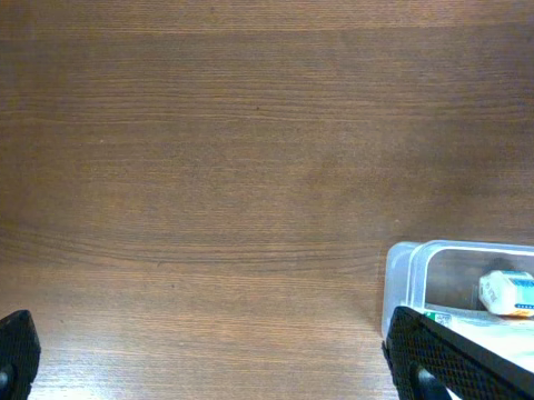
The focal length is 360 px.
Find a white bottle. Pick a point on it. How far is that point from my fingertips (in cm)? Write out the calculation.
Where the fingertips would meet: at (213, 328), depth ≈ 9.5 cm
White bottle: at (517, 293), depth ≈ 33.9 cm
Forward = object depth - fingertip depth = 33.9 - 9.5 = 24.4 cm
Right of the fingertips ≈ 28.7 cm
Down from the fingertips ≈ 5.5 cm
Distance = sqrt(forward^2 + right^2 + down^2) = sqrt(24.4^2 + 28.7^2 + 5.5^2) = 38.1 cm
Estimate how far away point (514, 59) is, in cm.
38.7
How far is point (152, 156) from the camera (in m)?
0.425
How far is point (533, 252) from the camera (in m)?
0.343
